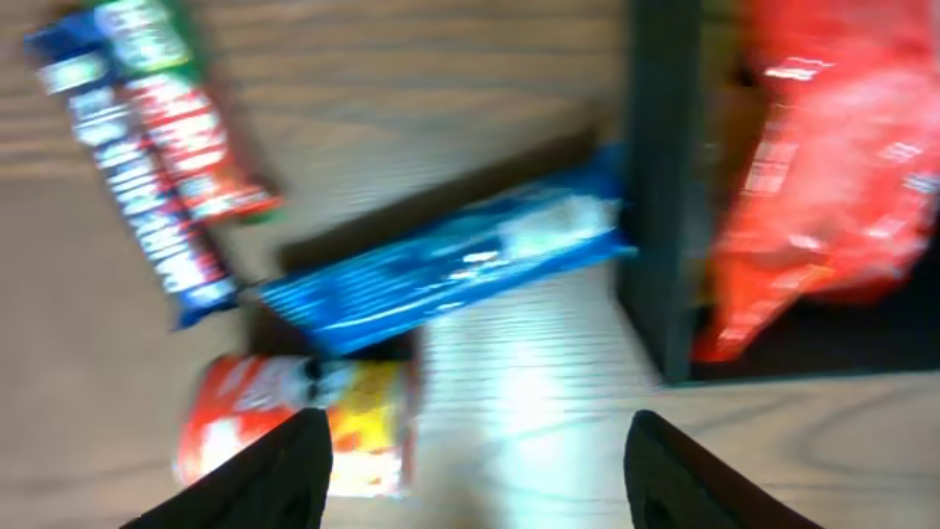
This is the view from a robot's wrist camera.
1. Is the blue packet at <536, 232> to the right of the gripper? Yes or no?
Yes.
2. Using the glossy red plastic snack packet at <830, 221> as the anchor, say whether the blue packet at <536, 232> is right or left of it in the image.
left
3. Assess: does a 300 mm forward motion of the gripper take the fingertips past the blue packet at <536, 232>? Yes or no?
Yes.
